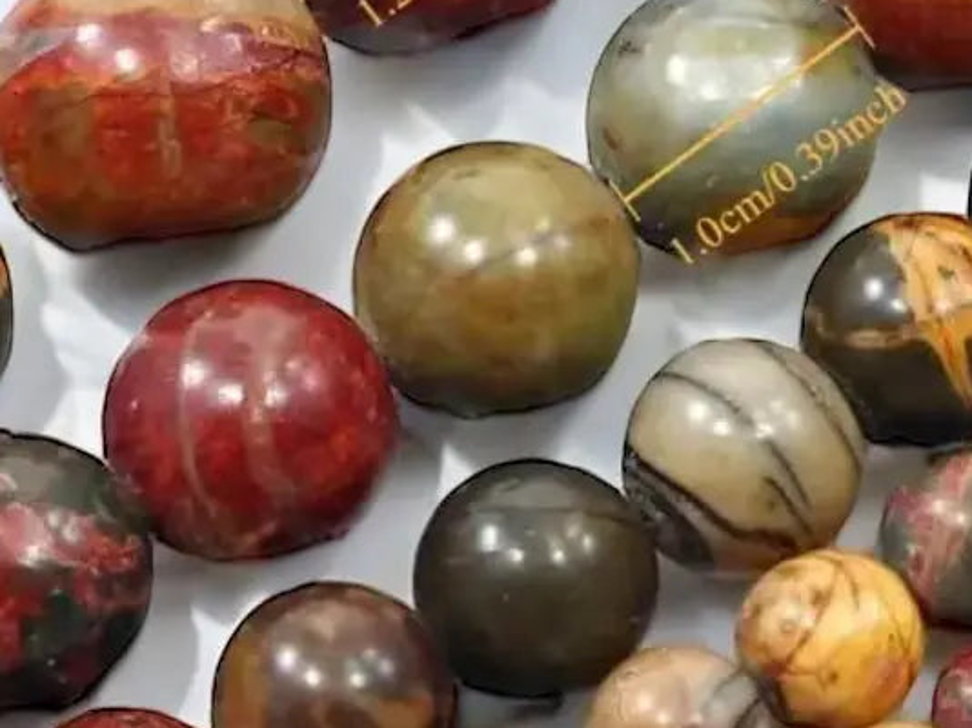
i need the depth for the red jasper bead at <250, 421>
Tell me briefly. The estimated depth of the red jasper bead at <250, 421> from the camera is 130 mm.
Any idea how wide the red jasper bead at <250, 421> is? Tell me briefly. The red jasper bead at <250, 421> has a width of 10 mm.
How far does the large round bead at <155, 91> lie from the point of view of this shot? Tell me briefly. The large round bead at <155, 91> sits 130 mm from the camera.
